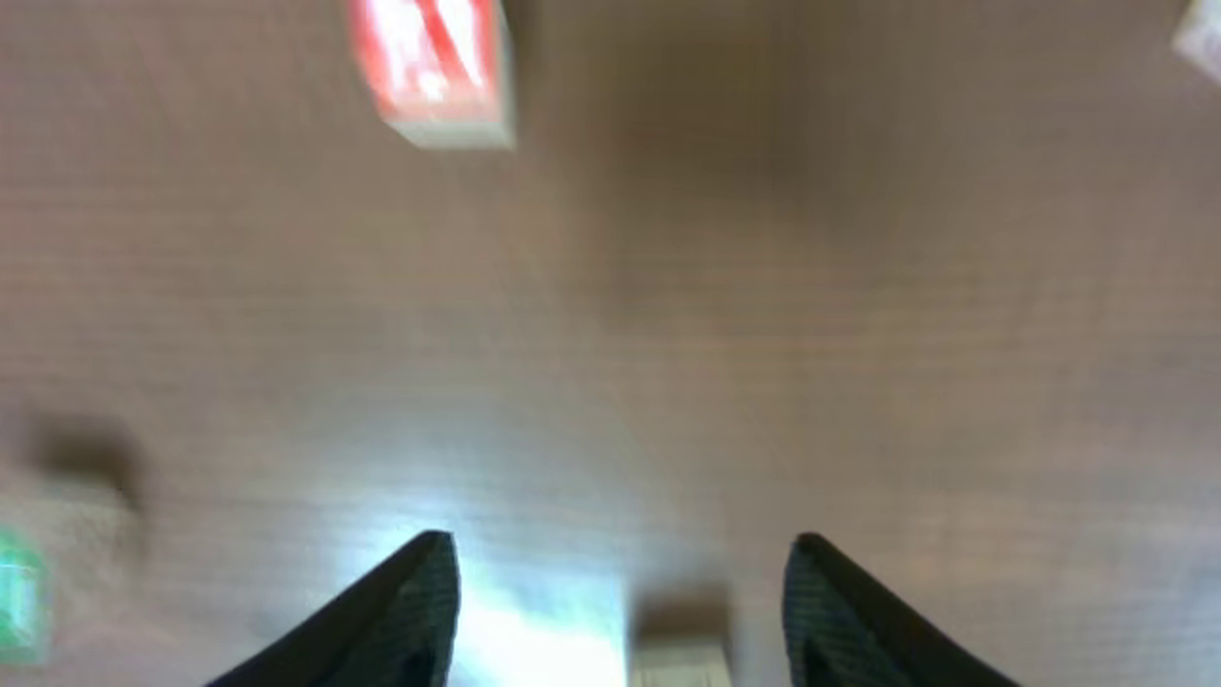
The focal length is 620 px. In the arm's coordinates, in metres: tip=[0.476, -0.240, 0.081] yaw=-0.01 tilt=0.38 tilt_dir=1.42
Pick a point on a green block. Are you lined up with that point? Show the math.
Green block: pixel (23, 571)
Spot straight below the gripper: (595, 434)
Offset right in the picture ≈ -0.141 m
Offset up in the picture ≈ -0.027 m
Picture right, in the arm's axes = (cos(yaw), sin(yaw)) = (cos(-0.01), sin(-0.01)) = (1.000, -0.010)
Picture up, in the arm's axes = (-sin(yaw), cos(yaw)) = (0.010, 1.000)
Move = offset right × picture right + offset up × picture up = -0.141 × (1.000, -0.010) + (-0.027) × (0.010, 1.000) = (-0.141, -0.026) m
Goal = tip + move = (0.476, -0.240) + (-0.141, -0.026) = (0.335, -0.266) m
Distance to move = √((-0.141)² + (-0.026)²) = 0.143 m
Lined up (within 0.02 m)? 0.143 ≥ 0.02, so no
